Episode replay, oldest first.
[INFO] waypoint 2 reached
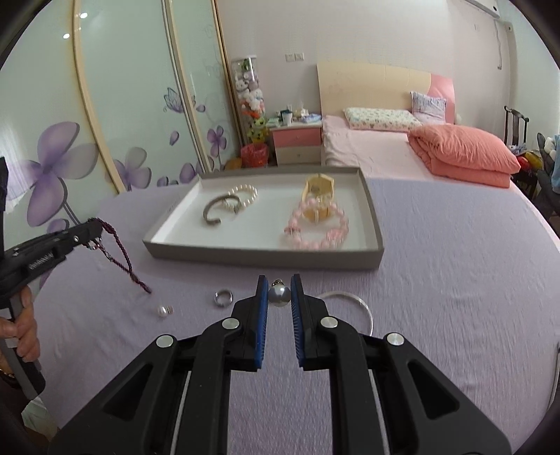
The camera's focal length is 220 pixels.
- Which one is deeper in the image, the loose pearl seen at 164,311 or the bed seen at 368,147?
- the bed
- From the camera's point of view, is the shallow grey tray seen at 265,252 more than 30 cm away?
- no
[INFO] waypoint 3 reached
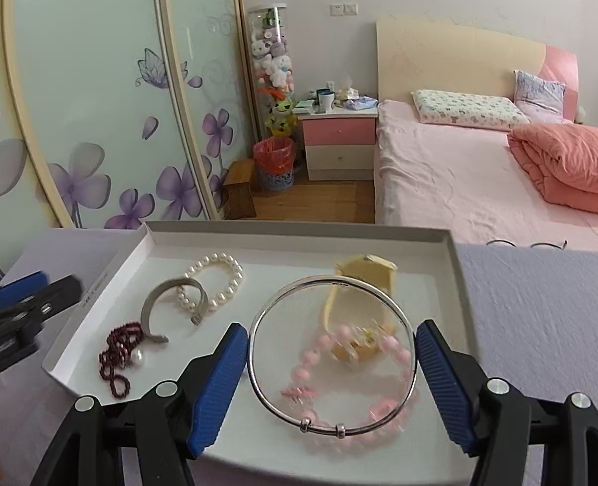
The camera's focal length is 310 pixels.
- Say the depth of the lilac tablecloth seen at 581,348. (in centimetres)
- 15.8 cm
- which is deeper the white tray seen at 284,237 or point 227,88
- point 227,88
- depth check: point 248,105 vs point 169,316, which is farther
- point 248,105
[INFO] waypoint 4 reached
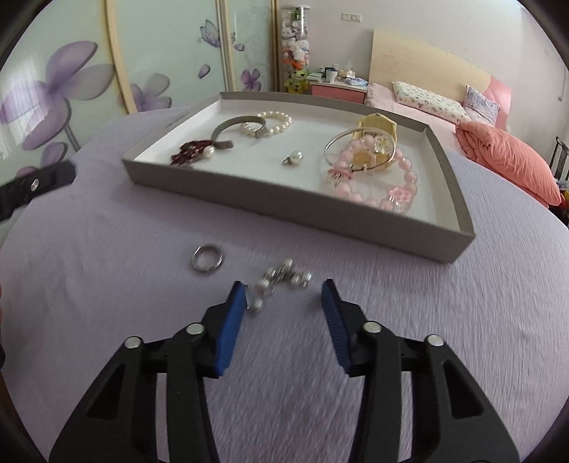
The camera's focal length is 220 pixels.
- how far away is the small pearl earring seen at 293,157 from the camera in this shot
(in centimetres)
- 20.1 cm
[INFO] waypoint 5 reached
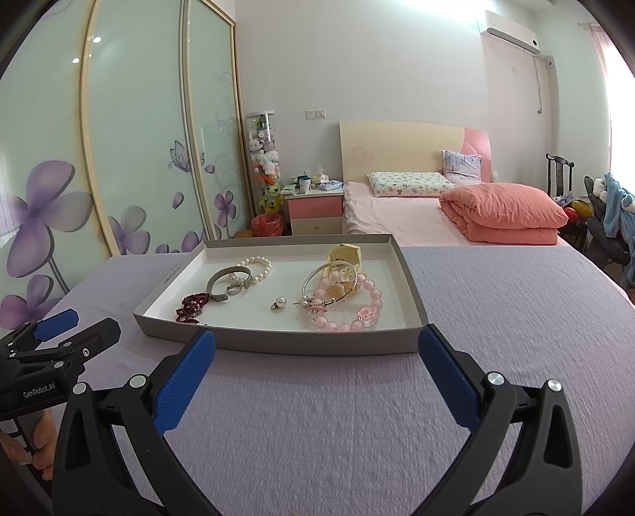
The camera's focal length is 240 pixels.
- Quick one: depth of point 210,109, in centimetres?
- 142.1 cm
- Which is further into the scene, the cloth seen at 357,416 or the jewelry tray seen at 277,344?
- the jewelry tray
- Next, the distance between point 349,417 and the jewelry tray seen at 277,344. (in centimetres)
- 9.2 cm
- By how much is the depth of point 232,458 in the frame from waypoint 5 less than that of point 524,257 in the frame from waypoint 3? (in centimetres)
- 12.3 cm
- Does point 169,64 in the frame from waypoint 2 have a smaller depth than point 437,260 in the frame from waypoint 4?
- no
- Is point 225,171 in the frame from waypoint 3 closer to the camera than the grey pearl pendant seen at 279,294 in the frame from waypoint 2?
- no
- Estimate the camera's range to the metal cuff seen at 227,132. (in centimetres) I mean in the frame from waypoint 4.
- 25.9 cm
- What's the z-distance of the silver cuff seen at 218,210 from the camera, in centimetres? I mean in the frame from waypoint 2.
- 36.9 cm
